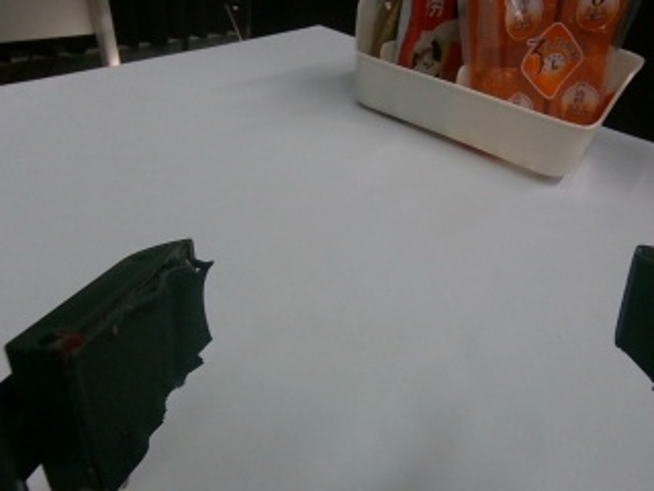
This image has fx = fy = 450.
Input: What is the direct line distance between point <31, 260> and point <33, 21> in cm?
Output: approximately 163.6 cm
Input: What is the direct line distance between point <554, 134> and point <64, 232> in cm?
Output: approximately 33.0 cm
Input: What is the direct line distance between point <203, 136> and point <440, 46> in cm?
Output: approximately 21.7 cm
Input: Is the camera closer to point <33, 21> than to point <328, 156>? (yes/no)
Output: no
Input: From this vantage point, how far off is point <554, 134> in cm?
Output: approximately 32.3 cm
Input: closer one? point <64, 232> / point <203, 136>
Output: point <64, 232>
Input: Which sits further from the lens, point <31, 260> or point <440, 46>?
Output: point <440, 46>
